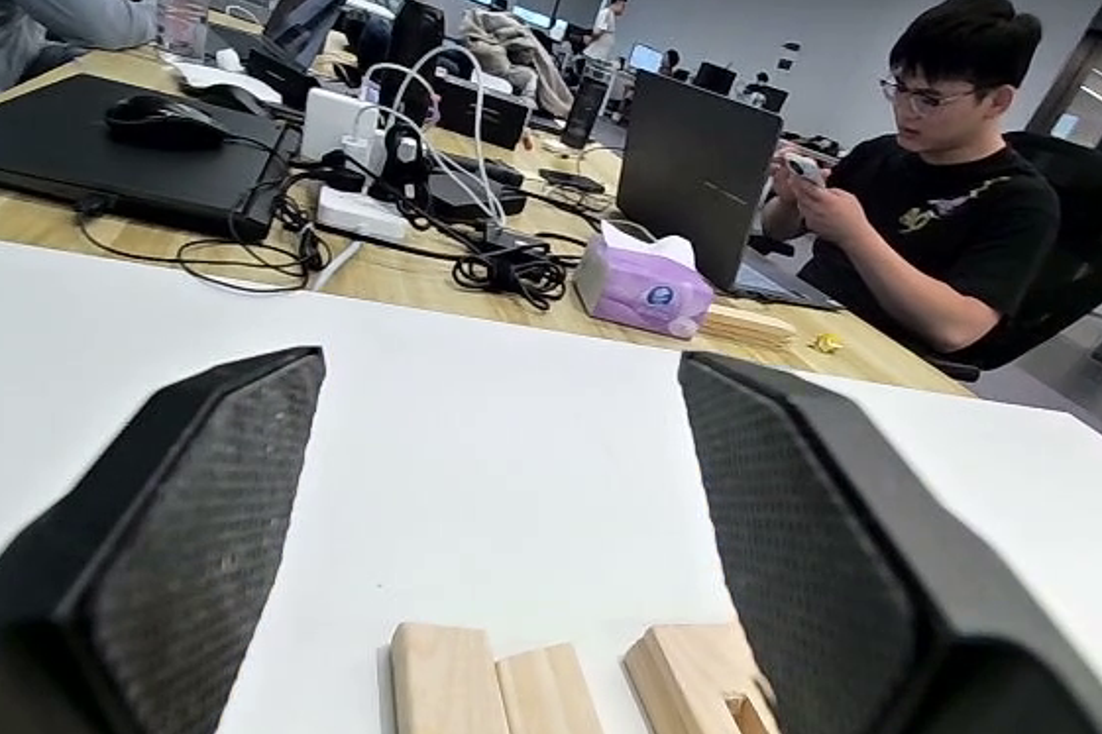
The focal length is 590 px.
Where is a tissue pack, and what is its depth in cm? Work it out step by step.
Pixel: (645, 289)
Edges: (627, 325), (659, 253)
Apparent size = √((659 - 627)² + (325 - 253)²) = 79 px
Physical size ≈ 9.1 cm
Distance from the camera = focal length · physical size / apparent size = 590 · 9.1 / 79 = 68.0 cm
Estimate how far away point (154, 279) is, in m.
0.43
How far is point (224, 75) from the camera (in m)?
0.97
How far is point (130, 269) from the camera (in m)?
0.44
